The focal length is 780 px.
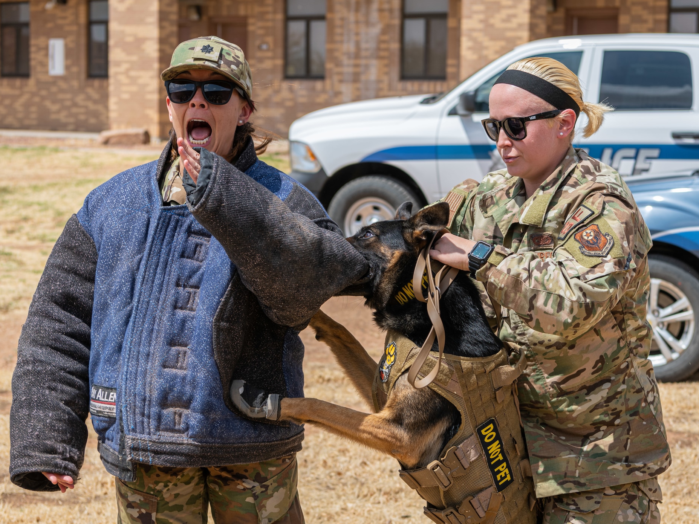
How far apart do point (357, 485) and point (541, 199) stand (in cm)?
243

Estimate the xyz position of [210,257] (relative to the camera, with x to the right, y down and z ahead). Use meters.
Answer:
(-0.38, -0.01, 2.13)

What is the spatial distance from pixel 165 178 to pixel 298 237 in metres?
0.57

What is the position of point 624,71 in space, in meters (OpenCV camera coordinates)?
(2.61, -1.81, 7.36)

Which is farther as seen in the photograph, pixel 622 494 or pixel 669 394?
pixel 669 394

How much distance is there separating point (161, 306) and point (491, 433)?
1014 millimetres

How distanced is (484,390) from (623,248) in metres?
0.58

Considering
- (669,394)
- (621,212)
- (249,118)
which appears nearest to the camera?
(621,212)

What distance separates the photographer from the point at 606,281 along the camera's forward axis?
6.39 ft

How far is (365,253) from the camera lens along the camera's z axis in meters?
2.62

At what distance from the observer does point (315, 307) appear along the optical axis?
82.9 inches

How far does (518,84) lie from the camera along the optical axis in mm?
2190

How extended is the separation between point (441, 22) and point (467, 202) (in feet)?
59.0

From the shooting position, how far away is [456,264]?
7.20ft

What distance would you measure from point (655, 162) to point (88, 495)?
5.61m

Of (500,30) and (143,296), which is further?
(500,30)

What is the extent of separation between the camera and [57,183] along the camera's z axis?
515 inches

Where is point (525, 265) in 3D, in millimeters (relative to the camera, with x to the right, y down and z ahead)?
(451, 8, 1989)

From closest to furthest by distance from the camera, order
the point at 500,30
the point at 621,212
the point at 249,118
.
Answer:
the point at 621,212 → the point at 249,118 → the point at 500,30

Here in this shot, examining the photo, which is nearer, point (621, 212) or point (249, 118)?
point (621, 212)

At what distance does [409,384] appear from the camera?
238 cm

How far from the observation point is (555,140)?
2196mm

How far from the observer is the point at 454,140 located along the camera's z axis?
300 inches
